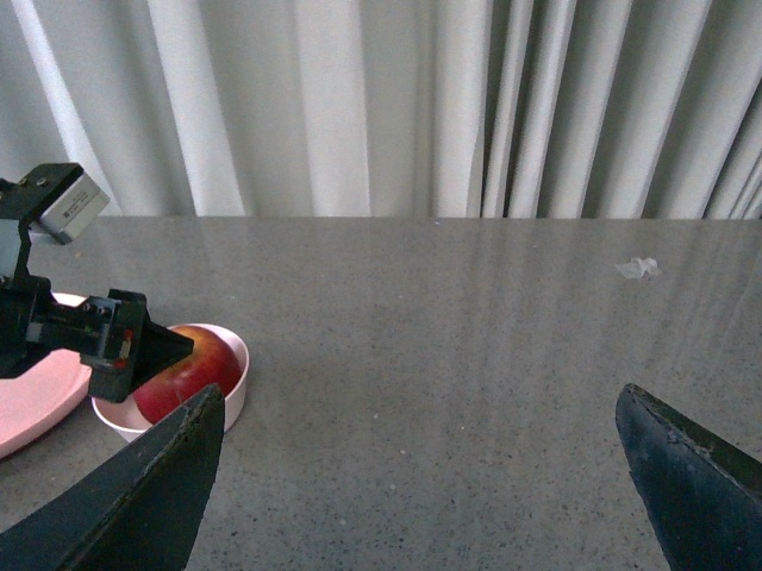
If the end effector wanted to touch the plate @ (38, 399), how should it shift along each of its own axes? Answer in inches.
12.0 in left, then 8.4 in down, then 9.0 in forward
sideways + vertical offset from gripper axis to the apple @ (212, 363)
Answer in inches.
5.4 in left, then 6.3 in down
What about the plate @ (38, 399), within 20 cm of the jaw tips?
nope
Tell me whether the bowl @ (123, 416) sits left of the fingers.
yep
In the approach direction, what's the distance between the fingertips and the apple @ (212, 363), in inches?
8.2 in
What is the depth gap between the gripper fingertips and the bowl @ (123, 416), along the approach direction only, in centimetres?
19.4 cm
